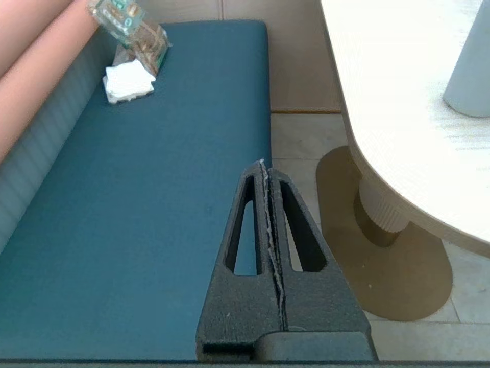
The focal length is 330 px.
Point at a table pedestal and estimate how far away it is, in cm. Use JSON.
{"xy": [389, 254], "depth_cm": 110.5}
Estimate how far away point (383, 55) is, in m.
0.485
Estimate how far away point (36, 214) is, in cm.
72.6
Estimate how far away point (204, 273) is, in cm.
60.7
